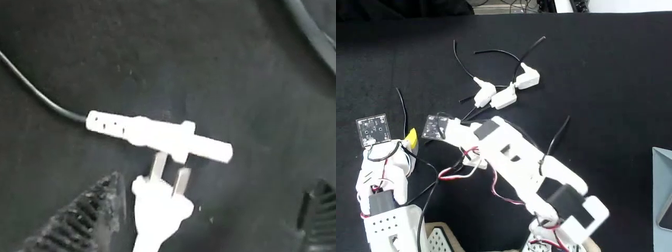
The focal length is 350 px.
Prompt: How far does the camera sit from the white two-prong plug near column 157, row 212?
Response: roughly 14.1 centimeters

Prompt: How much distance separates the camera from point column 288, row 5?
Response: roughly 13.6 centimeters

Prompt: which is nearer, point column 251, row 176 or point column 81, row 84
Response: point column 81, row 84

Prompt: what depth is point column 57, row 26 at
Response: roughly 12.7 centimeters

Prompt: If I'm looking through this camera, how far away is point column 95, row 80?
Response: roughly 13.4 centimeters

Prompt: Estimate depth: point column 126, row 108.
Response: roughly 13.8 centimeters

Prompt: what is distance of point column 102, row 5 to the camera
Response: roughly 12.7 centimeters

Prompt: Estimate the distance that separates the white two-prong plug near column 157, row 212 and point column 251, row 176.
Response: roughly 4.4 centimeters

